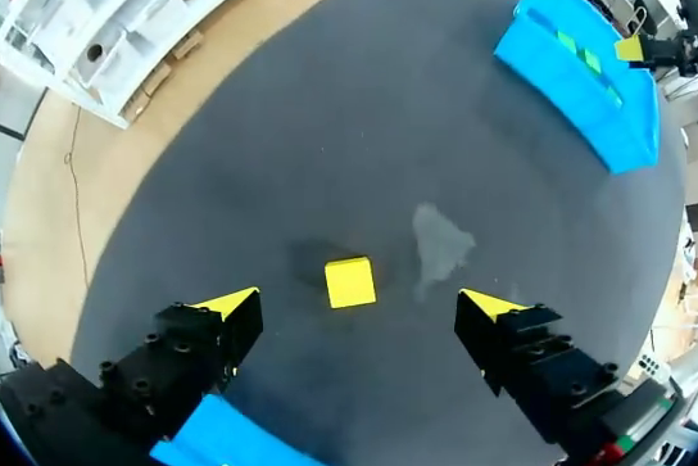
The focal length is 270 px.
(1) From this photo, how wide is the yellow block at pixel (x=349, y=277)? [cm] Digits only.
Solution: 3.0
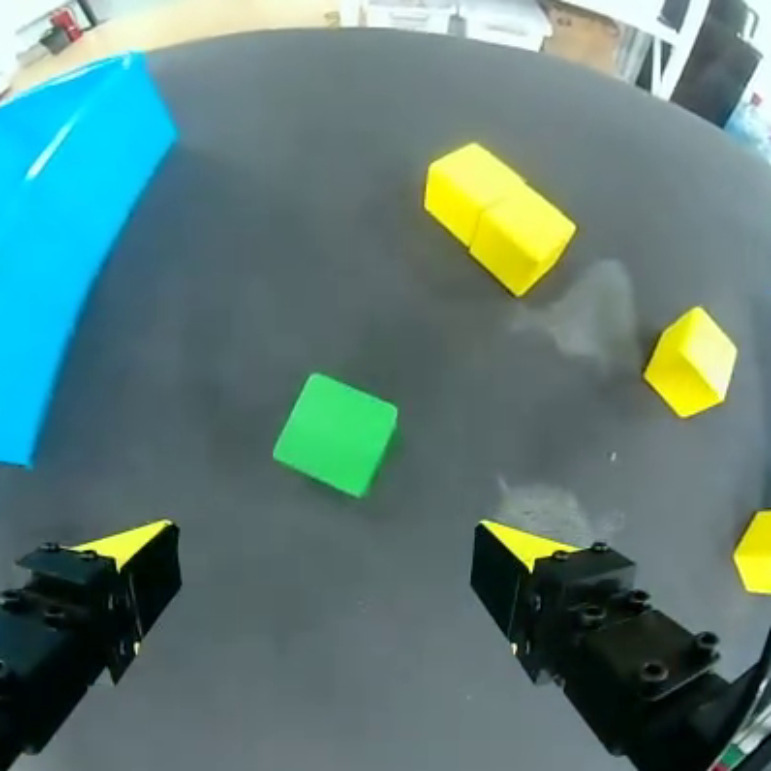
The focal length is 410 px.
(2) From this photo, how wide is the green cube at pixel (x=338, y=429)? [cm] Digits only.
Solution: 2.9
